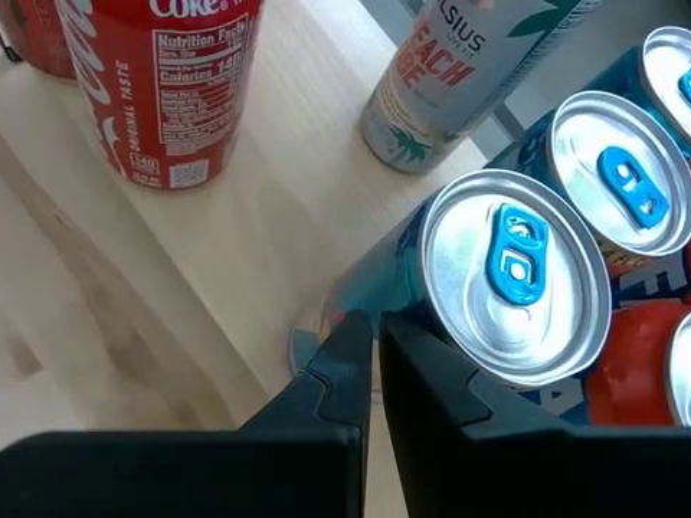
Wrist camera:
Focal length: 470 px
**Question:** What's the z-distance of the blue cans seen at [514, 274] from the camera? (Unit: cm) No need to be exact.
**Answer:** 11 cm

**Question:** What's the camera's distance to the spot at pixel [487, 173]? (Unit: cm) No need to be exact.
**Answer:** 11 cm

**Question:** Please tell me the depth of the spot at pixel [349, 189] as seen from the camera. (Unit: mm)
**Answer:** 257 mm

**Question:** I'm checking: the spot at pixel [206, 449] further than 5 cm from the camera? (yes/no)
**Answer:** no

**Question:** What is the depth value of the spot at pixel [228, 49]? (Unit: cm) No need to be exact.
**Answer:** 15 cm

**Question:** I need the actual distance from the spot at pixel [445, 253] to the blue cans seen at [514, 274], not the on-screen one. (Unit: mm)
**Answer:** 17 mm

